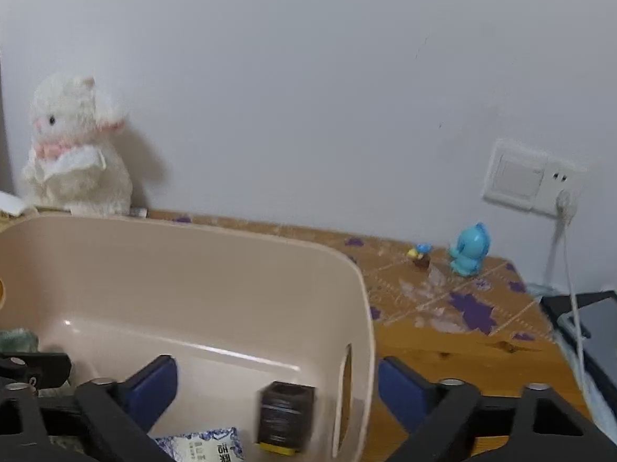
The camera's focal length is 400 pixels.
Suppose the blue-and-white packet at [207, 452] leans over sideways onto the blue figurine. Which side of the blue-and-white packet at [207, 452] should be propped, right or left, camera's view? right
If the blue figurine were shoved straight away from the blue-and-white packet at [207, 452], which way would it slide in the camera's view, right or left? right
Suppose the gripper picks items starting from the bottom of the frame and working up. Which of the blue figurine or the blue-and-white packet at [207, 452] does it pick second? the blue figurine
